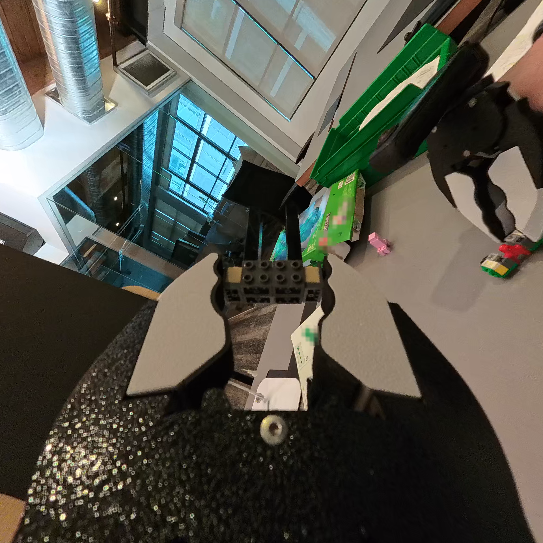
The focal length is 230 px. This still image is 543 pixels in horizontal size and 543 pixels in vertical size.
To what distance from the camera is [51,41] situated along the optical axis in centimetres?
196.1

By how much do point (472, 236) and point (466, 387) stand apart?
31.3cm

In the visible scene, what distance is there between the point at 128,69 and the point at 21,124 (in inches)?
67.50

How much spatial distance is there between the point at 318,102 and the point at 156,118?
2.776 metres

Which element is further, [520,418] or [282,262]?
[520,418]

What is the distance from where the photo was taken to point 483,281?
0.830 feet

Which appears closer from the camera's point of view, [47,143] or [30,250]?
[47,143]

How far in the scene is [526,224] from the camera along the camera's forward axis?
209 mm

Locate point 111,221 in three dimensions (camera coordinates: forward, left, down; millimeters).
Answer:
(4603, 3237, -1014)

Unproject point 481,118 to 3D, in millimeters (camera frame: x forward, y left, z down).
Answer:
(195, -180, -132)

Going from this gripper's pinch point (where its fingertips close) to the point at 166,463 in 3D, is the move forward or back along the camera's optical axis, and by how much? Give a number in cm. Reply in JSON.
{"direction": "back", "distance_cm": 9.9}

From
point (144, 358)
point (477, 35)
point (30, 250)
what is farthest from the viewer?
point (30, 250)

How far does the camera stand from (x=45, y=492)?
0.144 ft

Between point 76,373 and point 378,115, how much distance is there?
0.675 metres

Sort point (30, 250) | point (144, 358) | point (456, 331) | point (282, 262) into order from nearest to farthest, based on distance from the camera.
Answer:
point (144, 358)
point (282, 262)
point (456, 331)
point (30, 250)

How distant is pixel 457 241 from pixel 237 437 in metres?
0.369

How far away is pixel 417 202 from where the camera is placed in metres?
0.405

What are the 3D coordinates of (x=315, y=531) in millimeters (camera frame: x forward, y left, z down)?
(37, -7, 43)

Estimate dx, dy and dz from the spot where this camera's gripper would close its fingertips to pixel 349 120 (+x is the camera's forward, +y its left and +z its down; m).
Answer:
(0.496, -0.218, -0.416)

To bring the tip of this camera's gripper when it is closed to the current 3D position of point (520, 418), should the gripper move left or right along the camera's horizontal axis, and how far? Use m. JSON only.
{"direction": "right", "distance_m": 0.198}

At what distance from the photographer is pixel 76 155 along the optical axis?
238.1 centimetres

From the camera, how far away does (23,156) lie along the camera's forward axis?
2.167m

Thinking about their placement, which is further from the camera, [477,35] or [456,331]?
[477,35]

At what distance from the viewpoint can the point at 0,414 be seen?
313mm

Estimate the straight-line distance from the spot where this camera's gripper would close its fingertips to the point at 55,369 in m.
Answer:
0.421

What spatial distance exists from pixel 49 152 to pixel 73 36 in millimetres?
1026

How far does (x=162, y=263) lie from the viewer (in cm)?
380.7
